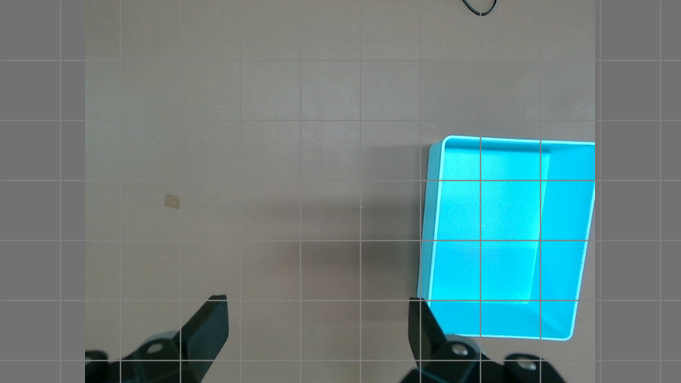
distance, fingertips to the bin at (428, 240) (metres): 0.398
